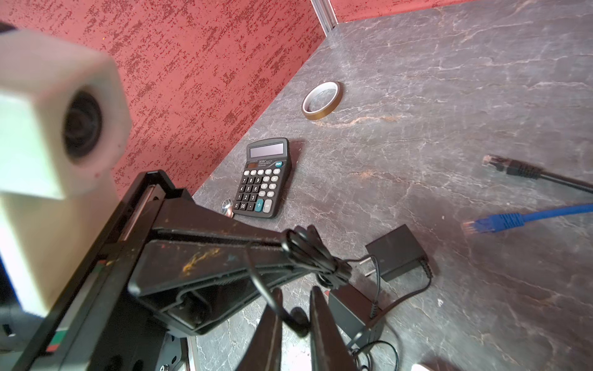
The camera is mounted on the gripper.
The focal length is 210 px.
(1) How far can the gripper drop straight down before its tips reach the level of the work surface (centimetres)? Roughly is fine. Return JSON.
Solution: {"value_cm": 17}
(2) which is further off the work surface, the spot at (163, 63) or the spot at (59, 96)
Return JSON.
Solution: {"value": "spot at (59, 96)"}
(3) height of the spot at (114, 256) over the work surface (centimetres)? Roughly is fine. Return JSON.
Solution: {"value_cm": 22}
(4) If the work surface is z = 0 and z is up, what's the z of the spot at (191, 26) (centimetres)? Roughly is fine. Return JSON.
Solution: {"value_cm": 24}
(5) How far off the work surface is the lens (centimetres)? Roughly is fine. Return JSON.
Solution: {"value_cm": 26}
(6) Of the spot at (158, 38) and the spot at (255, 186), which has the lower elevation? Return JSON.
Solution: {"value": "spot at (255, 186)"}
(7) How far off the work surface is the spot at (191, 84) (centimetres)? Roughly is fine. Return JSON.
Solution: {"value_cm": 16}
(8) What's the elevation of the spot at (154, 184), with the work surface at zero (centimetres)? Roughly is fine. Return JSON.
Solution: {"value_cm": 22}
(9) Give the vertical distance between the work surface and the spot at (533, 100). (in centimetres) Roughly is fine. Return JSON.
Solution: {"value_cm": 0}
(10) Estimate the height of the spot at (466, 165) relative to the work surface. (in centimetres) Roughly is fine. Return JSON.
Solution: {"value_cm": 0}
